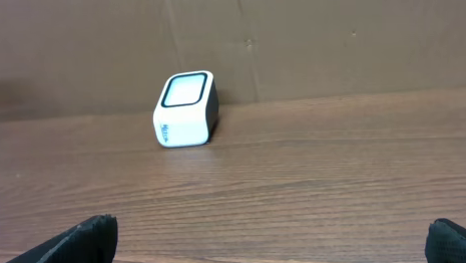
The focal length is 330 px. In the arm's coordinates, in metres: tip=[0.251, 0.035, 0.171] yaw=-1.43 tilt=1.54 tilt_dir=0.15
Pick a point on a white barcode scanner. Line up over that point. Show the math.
White barcode scanner: at (185, 114)
Where the gripper would land: below the image
Error right in the image ≈ -0.163 m
Error up in the image ≈ 0.383 m
Image right, in the arm's axes = (cos(yaw), sin(yaw)) = (cos(-1.43), sin(-1.43)) = (0.140, -0.990)
Image up, in the arm's axes = (-sin(yaw), cos(yaw)) = (0.990, 0.140)
Move = error right · image right + error up · image up = -0.163 · (0.140, -0.990) + 0.383 · (0.990, 0.140) = (0.356, 0.215) m
New position = tip + move = (0.251, 0.035) + (0.356, 0.215) = (0.607, 0.250) m
Length of the move = √(0.356² + 0.215²) = 0.416 m
Lined up before the move (within 0.02 m)? 0.416 ≥ 0.02, so no
